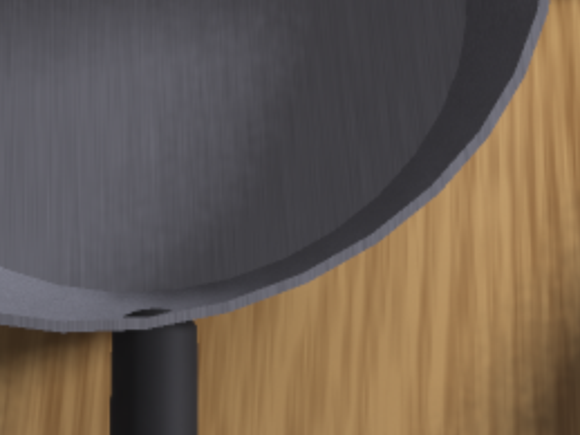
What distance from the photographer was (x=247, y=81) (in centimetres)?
51.1

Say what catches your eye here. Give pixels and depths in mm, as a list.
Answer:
- pan (128, 5): 527 mm

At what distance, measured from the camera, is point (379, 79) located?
50.6 cm

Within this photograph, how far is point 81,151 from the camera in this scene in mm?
508

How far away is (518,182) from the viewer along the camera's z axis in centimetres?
49.1
